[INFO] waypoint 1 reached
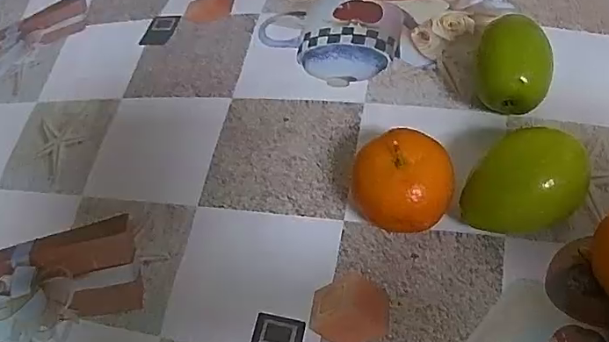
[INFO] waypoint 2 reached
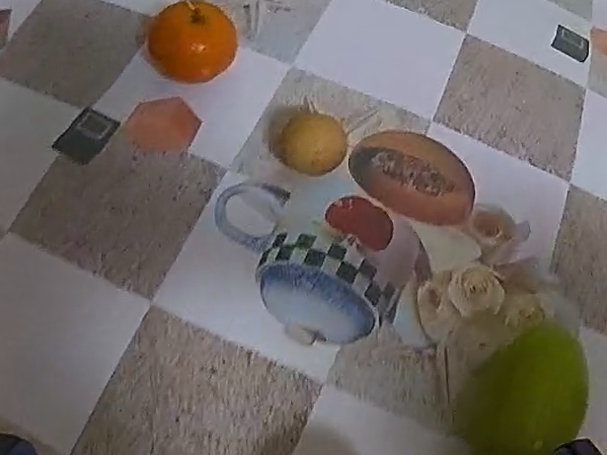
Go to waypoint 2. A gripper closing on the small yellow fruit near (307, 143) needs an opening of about 3 cm.
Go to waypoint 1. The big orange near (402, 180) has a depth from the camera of 19 cm.
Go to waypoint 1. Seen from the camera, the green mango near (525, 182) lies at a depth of 18 cm.
